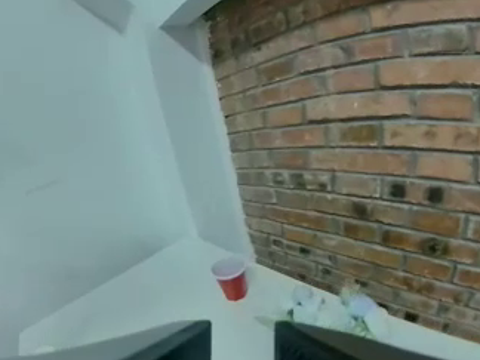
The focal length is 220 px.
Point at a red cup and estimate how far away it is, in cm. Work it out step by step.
Location: (228, 273)
Endpoints: (228, 258), (231, 299)
Size in pixels = sqrt((231 - 228)^2 + (299 - 258)^2) = 41 px
True size: about 8.4 cm
Distance from the camera = focal length * true size / size in pixels = 220 * 8.4 / 41 = 45.1 cm
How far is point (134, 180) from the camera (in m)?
0.688
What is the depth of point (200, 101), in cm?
65.3
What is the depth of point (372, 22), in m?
0.316
